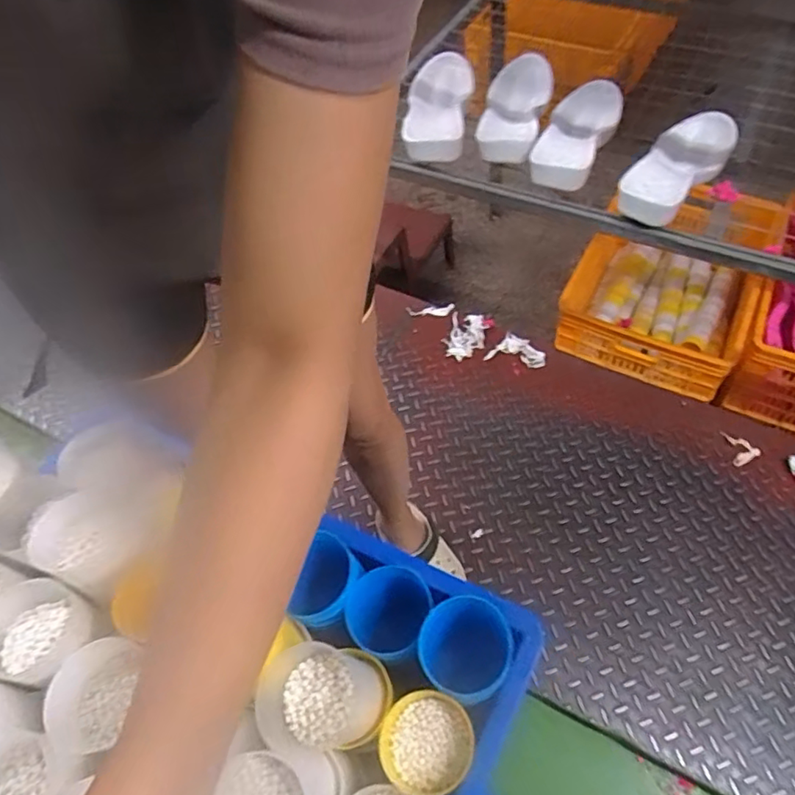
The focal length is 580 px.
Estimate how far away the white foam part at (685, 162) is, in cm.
104.4
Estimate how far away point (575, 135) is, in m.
1.066
